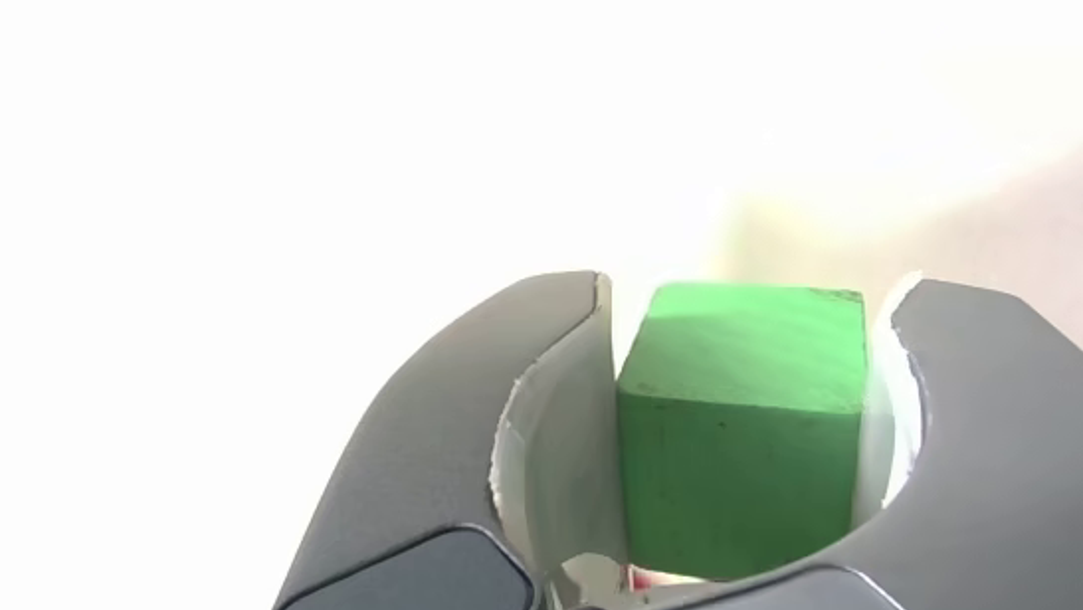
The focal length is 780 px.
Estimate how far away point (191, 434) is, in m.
0.270
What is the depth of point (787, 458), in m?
0.107
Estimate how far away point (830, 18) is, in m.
0.157
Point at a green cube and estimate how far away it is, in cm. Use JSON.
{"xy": [745, 426], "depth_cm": 10.6}
